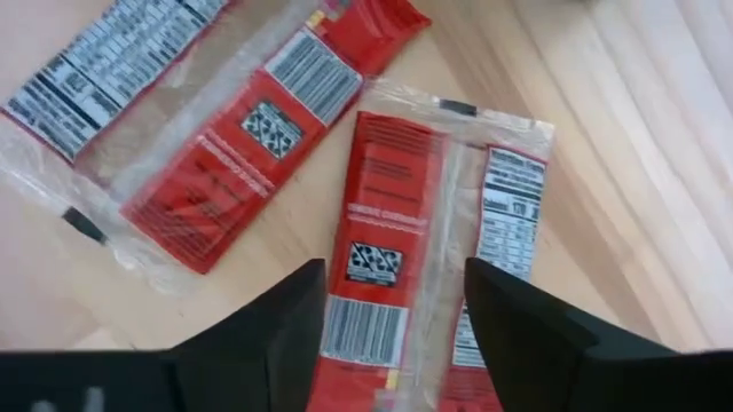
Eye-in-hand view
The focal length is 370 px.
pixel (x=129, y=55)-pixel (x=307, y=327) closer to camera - pixel (x=307, y=327)
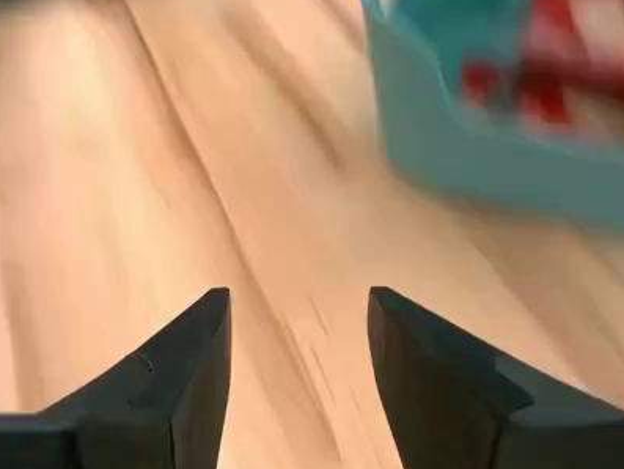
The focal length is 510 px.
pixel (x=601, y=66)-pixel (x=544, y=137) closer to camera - pixel (x=544, y=137)
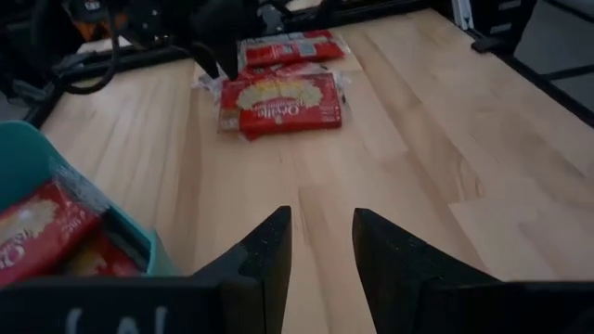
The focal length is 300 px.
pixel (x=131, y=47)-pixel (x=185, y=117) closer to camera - pixel (x=185, y=117)
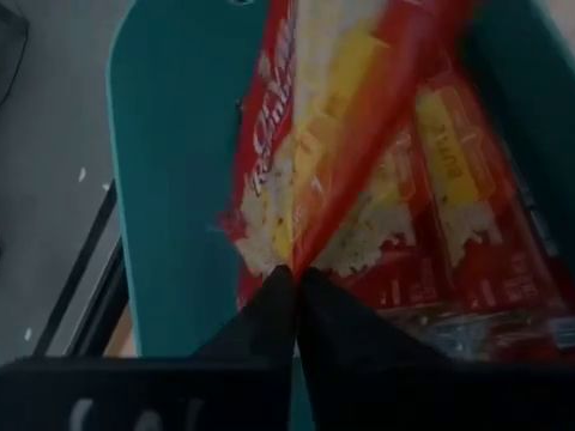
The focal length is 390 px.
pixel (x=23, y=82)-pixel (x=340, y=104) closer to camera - pixel (x=340, y=104)
